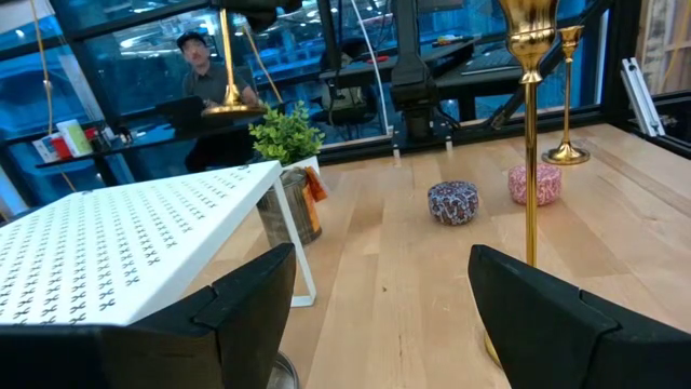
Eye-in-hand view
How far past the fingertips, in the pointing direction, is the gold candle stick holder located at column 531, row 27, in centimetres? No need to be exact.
11 centimetres
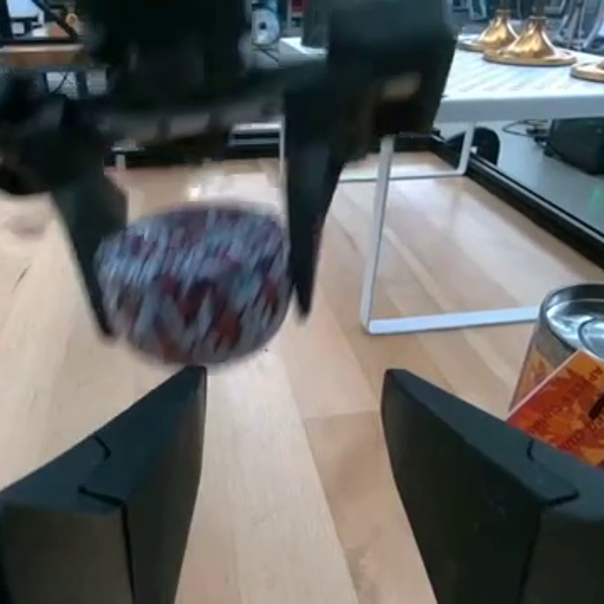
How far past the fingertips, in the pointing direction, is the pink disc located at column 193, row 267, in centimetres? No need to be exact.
6 centimetres
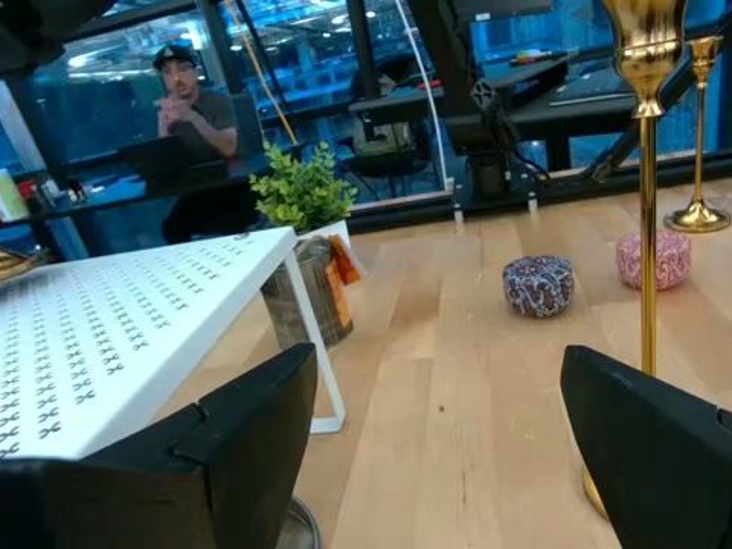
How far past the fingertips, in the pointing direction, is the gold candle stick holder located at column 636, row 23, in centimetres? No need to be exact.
12 centimetres
